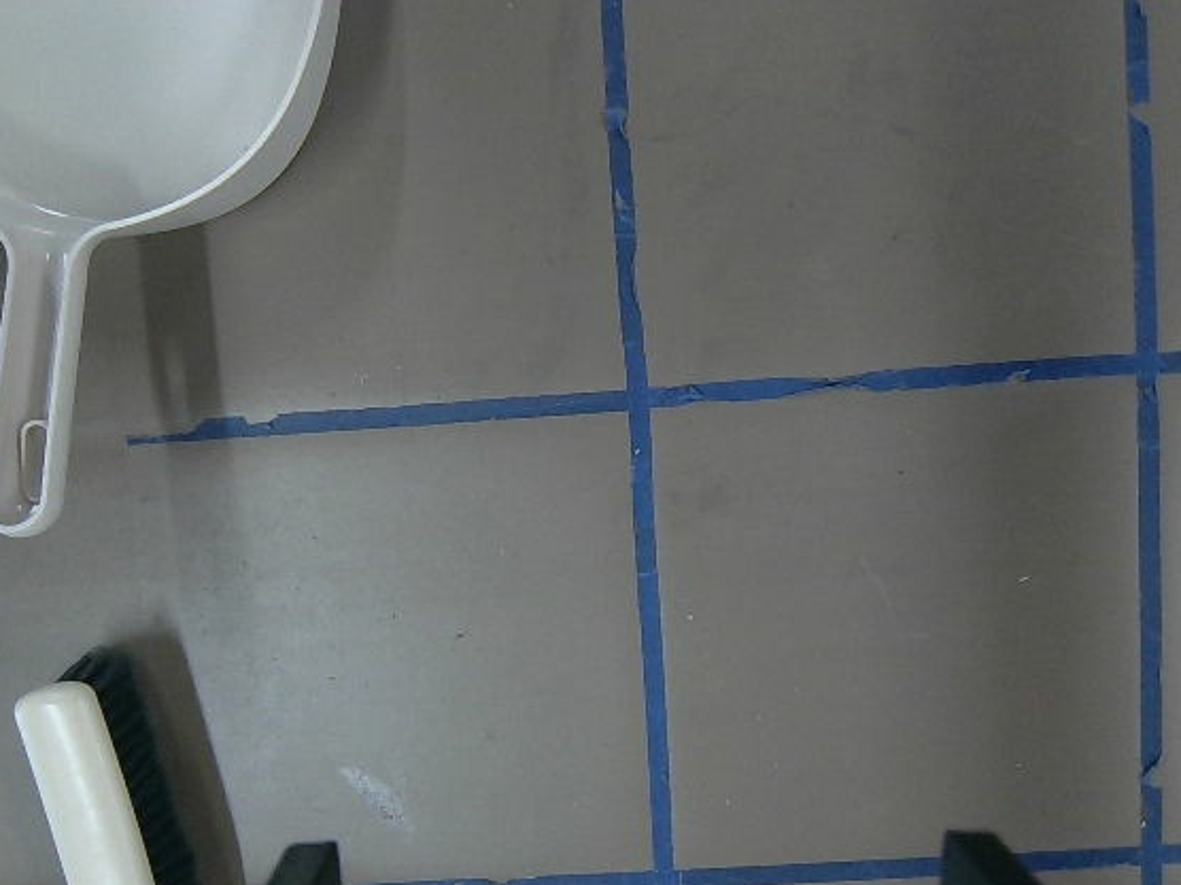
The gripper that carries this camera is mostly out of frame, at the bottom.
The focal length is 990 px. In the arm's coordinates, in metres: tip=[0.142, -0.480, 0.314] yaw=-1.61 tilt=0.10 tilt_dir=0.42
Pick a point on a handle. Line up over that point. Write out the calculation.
Handle: at (20, 493)
Spot straight below the gripper: (616, 606)
Error right in the image ≈ -0.247 m
Error up in the image ≈ 0.060 m
Image right, in the arm's axes = (cos(yaw), sin(yaw)) = (cos(-1.61), sin(-1.61)) = (-0.039, -0.999)
Image up, in the arm's axes = (-sin(yaw), cos(yaw)) = (0.999, -0.039)
Move = error right × image right + error up × image up = -0.247 × (-0.039, -0.999) + 0.060 × (0.999, -0.039) = (0.070, 0.244) m
New position = tip + move = (0.142, -0.480) + (0.070, 0.244) = (0.212, -0.236) m
Distance to move = √(0.070² + 0.244²) = 0.254 m
Lined up before moving (within 0.02 m)? 0.254 ≥ 0.02, so no
